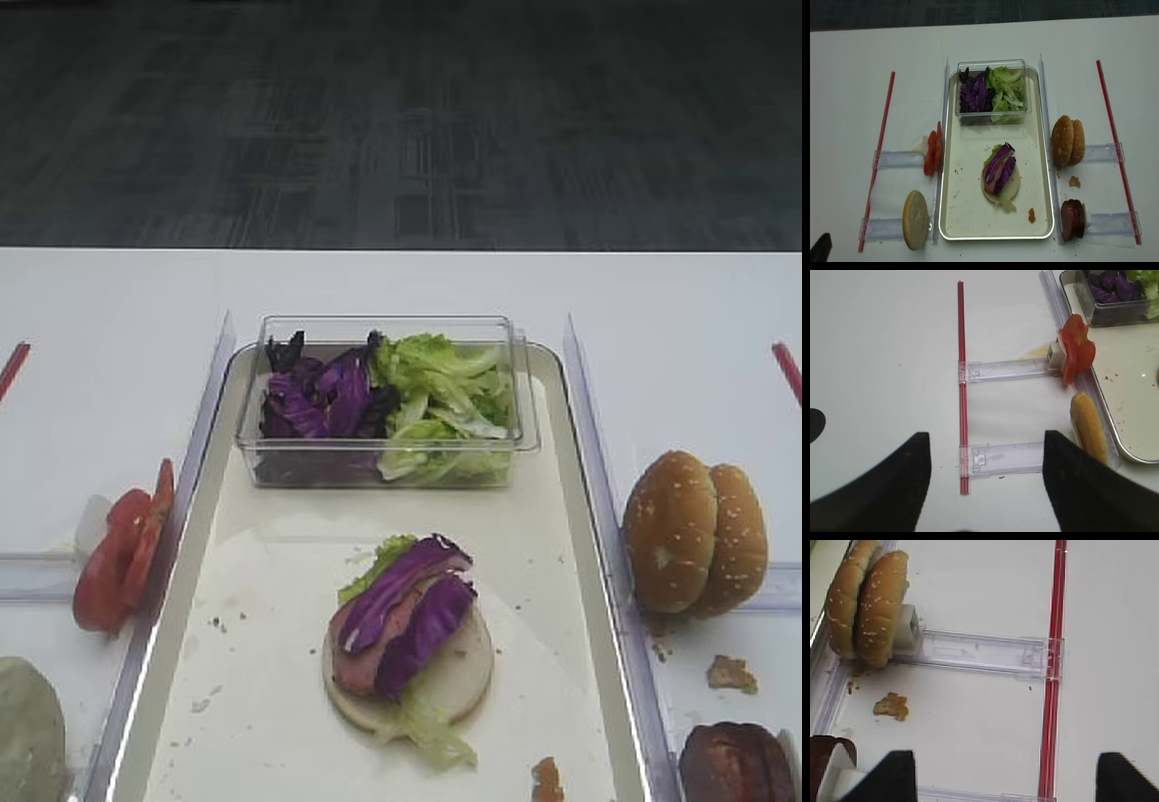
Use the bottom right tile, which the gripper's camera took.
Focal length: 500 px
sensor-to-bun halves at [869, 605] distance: 33 cm.
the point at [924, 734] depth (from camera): 37 cm.
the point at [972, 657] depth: 40 cm.
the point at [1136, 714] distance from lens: 37 cm.
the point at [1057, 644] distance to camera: 41 cm.
